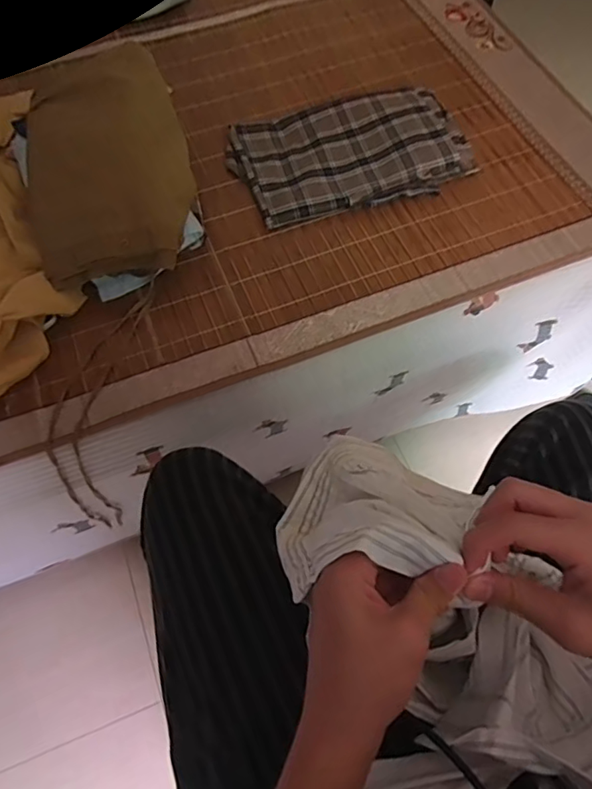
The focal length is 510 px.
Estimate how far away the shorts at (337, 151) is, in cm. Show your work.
Edge pixels: (234, 176), (457, 124)
Real size: about 35.0 cm
Size in the image = sqrt((457 - 234)^2 + (176 - 124)^2) = 229 px
Distance = focal length * real size / size in the image = 510 * 35.0 / 229 = 77.9 cm
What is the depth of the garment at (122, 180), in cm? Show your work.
Edge pixels: (111, 48), (111, 275)
Real size: about 30.0 cm
Size in the image = 275 - 48 = 227 px
Distance = focal length * real size / size in the image = 510 * 30.0 / 227 = 67.4 cm
